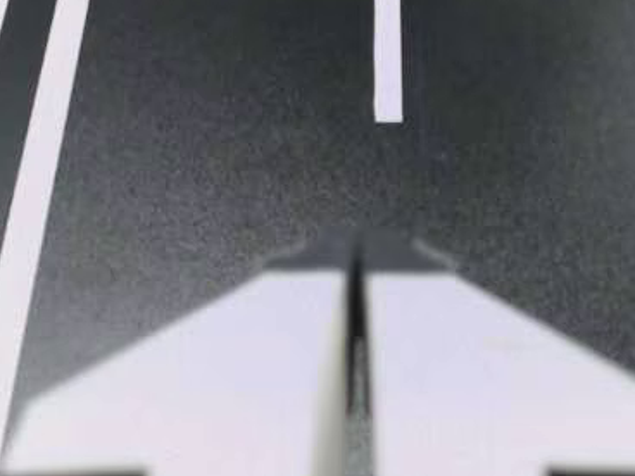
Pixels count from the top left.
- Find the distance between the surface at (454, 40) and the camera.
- 35.1 cm
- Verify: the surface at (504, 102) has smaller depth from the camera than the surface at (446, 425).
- no
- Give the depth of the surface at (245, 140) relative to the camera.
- 33.4 cm
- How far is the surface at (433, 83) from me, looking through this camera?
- 34.2 cm
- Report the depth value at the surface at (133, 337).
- 30.0 cm
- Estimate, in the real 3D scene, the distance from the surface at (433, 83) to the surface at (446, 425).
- 28.1 cm
